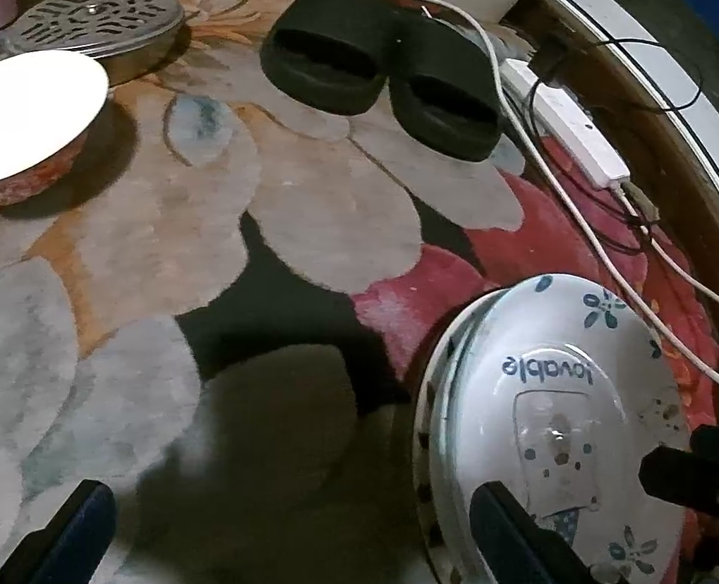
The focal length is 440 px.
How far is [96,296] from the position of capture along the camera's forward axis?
18.0 cm

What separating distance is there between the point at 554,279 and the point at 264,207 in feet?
0.529

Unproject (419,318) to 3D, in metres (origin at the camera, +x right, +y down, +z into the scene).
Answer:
(0.034, 0.014, 0.243)

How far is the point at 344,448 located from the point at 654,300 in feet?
1.228

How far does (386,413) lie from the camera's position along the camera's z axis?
0.685 ft

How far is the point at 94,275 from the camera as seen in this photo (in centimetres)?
18.4

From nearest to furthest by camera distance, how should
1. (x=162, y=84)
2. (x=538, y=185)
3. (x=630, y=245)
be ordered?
(x=162, y=84) → (x=538, y=185) → (x=630, y=245)

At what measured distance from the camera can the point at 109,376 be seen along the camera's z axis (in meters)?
0.167

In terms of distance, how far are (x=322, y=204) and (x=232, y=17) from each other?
0.239 meters

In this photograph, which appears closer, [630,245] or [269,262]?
[269,262]

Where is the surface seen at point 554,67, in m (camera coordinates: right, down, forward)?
(0.231, -0.267, 0.422)

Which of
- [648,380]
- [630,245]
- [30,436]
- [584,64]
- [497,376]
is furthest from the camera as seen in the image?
[584,64]

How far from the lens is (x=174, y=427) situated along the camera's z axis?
0.168 m

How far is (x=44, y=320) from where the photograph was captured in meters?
0.165

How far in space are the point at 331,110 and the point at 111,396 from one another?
24.2cm

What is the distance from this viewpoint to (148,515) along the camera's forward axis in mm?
146

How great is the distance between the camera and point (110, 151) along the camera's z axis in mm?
221

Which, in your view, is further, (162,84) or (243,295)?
(162,84)

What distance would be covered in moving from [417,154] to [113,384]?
255 mm

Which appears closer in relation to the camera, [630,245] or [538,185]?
[538,185]

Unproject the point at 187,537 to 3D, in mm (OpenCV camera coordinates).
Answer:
(-70, 100, 148)

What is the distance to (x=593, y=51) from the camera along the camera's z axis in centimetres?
52.6

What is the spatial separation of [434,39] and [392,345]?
271 mm
